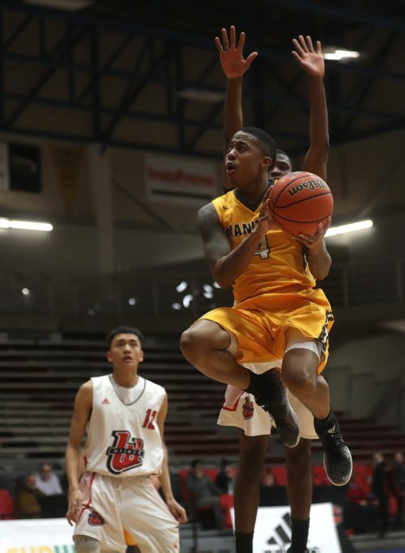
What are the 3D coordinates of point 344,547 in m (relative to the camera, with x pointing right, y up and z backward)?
(1.34, -2.56, -9.57)

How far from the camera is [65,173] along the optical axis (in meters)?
23.4

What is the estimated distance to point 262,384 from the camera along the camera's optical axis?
17.4ft

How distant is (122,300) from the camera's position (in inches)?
907

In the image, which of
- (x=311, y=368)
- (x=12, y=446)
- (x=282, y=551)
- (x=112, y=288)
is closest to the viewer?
(x=311, y=368)

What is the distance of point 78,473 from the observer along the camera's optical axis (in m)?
7.12

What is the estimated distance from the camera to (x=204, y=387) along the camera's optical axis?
71.7 feet

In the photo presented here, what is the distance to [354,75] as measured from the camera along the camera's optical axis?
80.1 feet

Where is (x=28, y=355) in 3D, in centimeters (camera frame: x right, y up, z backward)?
(-354, -161, -2070)

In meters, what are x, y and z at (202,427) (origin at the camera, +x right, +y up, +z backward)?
(0.01, -3.03, -20.38)

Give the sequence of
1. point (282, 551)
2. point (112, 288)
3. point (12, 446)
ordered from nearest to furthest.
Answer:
point (282, 551) → point (12, 446) → point (112, 288)

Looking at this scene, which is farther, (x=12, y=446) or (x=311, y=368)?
(x=12, y=446)

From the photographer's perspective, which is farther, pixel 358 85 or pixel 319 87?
pixel 358 85

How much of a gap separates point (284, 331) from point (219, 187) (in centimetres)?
2009

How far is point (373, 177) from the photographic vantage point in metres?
24.2

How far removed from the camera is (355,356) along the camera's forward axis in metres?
24.0

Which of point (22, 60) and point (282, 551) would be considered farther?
point (22, 60)

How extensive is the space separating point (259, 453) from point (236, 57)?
2.31 metres

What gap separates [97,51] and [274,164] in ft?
60.6

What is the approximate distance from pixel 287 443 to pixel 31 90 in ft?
61.0

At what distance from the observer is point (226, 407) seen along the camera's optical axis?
5.73 m

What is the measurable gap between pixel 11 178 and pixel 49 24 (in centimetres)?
357

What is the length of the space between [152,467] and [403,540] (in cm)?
693
